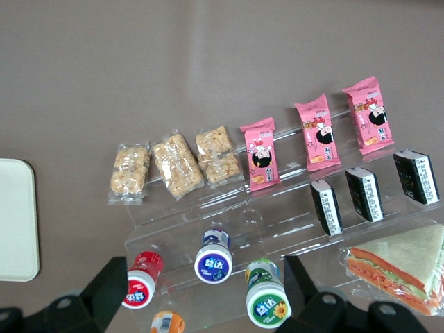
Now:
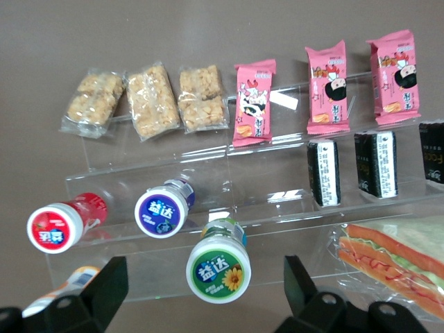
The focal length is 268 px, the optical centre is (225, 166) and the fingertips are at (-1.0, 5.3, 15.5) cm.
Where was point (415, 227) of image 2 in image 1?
[399, 246]
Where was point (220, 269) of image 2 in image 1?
[270, 306]
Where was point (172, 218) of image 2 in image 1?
[223, 268]
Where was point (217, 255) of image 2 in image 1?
[267, 297]
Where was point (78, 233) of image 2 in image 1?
[153, 290]
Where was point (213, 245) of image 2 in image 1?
[263, 291]
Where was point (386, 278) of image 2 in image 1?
[384, 286]
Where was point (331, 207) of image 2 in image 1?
[337, 236]
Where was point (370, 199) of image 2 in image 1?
[364, 224]
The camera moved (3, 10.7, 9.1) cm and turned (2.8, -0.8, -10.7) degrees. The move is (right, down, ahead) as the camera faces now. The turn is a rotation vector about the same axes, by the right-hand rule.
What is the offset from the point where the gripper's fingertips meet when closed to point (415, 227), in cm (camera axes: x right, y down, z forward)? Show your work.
Match in image 1: (399, 246)
Lens distortion: small
Without the rotation = (399, 246) rotated by (-2.8, 0.8, 10.7) degrees = (388, 294)
Parallax in y = 294 − 227 = 67 px
Pixels from centre = 294 − 166 = 128 px
Depth = (focal length × move down − pixels from centre × move ahead) ÷ parallax = (268 × 10.7 − 128 × 9.1) ÷ 67 = (2867.6 − 1164.8) ÷ 67 = 1702.8 ÷ 67 = 25.4 cm
Right of the camera ≈ 18.3 cm
Down from the camera ≈ 5.8 cm
Offset = (right, down, depth) − fingertips = (18.3, 5.8, 25.4) − (-1.0, 5.3, 15.5) = (19.3, 0.5, 9.9) cm
Would closing now pinch that exact spot? no
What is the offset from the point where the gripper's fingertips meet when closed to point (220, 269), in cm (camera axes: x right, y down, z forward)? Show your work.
Match in image 1: (270, 306)
Lens distortion: small
Without the rotation = (270, 306) rotated by (-2.8, 0.8, 10.7) degrees = (246, 330)
Parallax in y = 330 − 269 = 61 px
Pixels from centre = 330 − 166 = 164 px
Depth = (focal length × move down − pixels from centre × move ahead) ÷ parallax = (268 × 10.7 − 164 × 9.1) ÷ 61 = (2867.6 − 1492.4) ÷ 61 = 1375.2 ÷ 61 = 22.5 cm
Right of the camera = (x − centre x) × depth ÷ focal length = (220 − 225) × 22.5 ÷ 268 = -0.4 cm
Down from the camera = (y − centre y) × depth ÷ focal length = (269 − 166) × 22.5 ÷ 268 = 8.6 cm
Offset = (right, down, depth) − fingertips = (-0.4, 8.6, 22.5) − (-1.0, 5.3, 15.5) = (0.6, 3.3, 7.0) cm
Would closing now pinch that exact spot? no
